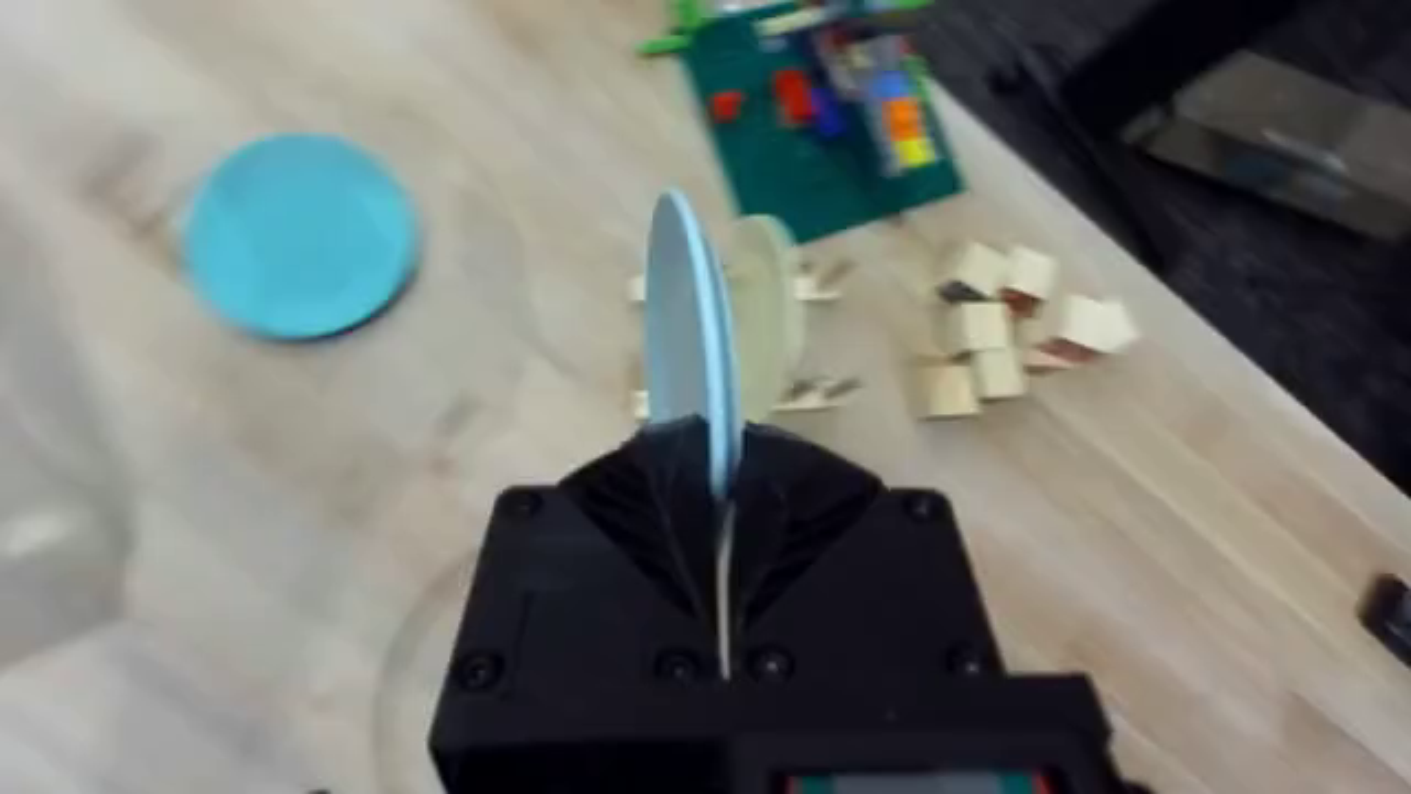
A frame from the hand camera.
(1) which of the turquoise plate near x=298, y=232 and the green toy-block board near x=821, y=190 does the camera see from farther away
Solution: the green toy-block board
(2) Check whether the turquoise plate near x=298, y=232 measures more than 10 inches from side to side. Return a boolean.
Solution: false
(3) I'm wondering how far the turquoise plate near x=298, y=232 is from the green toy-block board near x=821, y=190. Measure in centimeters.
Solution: about 31.1 centimeters
